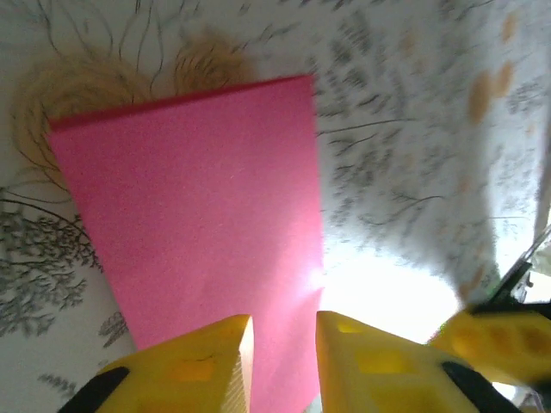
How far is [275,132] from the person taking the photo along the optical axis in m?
0.14

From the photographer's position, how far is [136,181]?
0.11 meters

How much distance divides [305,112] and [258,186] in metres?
0.04

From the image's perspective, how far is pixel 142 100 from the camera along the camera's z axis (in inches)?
4.15

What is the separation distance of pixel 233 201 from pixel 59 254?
6.0 cm

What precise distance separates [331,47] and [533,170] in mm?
357

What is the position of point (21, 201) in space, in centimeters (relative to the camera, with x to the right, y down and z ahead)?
(-7.2, -0.1, 9.3)

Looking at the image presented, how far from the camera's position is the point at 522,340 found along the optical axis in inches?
5.14

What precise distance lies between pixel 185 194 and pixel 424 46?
16.3cm

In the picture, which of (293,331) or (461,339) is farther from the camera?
(293,331)

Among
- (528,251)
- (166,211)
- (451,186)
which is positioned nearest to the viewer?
(166,211)

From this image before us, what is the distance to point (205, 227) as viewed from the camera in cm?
12.6

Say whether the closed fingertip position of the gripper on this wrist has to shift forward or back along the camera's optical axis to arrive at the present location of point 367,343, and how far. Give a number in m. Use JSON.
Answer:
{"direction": "back", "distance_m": 0.022}

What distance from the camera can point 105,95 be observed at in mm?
99

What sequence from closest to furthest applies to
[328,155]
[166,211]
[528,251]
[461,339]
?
[166,211] < [461,339] < [328,155] < [528,251]

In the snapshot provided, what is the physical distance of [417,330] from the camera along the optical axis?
0.30 meters

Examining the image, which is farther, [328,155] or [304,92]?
[328,155]

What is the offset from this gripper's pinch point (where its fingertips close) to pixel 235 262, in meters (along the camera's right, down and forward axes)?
(-0.020, -0.011, 0.046)

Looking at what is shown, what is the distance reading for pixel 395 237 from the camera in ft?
0.74

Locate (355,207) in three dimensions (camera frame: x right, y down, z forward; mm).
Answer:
(43, 0, 190)

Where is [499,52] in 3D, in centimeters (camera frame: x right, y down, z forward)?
(16.6, -11.6, 24.9)

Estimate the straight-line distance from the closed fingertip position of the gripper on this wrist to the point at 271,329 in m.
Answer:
0.07

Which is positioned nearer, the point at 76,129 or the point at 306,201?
the point at 76,129

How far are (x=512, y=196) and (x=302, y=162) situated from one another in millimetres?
321

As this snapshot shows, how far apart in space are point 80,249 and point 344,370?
8.8 centimetres

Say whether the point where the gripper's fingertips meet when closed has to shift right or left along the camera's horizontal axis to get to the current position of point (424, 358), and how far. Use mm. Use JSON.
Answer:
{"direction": "right", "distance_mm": 27}

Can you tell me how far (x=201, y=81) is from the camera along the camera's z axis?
0.12 meters
